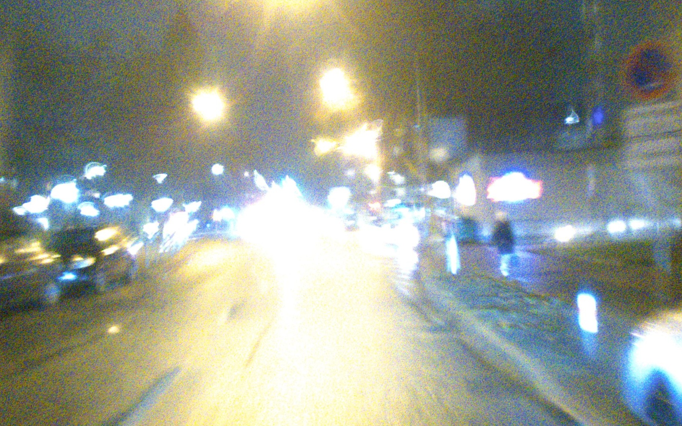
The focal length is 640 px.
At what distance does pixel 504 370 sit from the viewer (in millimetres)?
6502

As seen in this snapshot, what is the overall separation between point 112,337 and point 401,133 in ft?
120

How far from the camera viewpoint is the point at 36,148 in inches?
1969

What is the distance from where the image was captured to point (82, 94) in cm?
4968

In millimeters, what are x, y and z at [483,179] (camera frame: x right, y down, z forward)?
(7370, -1665, 33278)

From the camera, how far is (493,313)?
9.50 meters

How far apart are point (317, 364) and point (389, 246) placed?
32.7 meters

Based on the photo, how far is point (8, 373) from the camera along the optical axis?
21.3 ft

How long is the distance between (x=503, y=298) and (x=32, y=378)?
7.63m

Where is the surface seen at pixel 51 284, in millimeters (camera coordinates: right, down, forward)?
(-5703, 1352, 12663)

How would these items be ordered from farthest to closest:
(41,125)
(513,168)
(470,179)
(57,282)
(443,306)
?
(41,125) → (470,179) → (513,168) → (57,282) → (443,306)

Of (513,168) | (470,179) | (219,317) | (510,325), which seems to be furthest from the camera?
(470,179)

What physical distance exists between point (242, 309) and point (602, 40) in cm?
683

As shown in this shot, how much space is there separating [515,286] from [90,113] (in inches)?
1721

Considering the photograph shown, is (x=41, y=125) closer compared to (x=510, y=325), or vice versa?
(x=510, y=325)

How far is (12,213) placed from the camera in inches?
1213

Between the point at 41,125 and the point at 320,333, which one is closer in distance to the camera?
the point at 320,333

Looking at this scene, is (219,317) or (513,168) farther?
(513,168)

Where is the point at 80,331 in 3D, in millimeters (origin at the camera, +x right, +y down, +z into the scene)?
(-3573, 1551, 8788)

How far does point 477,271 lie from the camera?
1640cm

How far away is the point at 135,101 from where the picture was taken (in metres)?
54.3

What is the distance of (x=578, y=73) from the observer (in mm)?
6709

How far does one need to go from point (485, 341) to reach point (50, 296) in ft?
28.8
